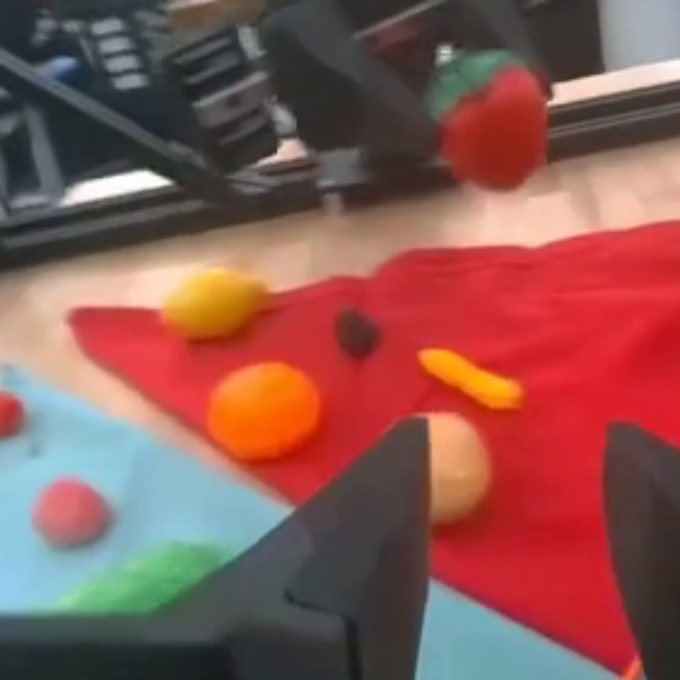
Prompt: Can you tell me if the red berry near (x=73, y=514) is narrow enough for a gripper that opens to 60 mm? Return a boolean.
Response: True

Prompt: Which side of the image should the red berry move toward to become horizontally centred?
Response: Right.

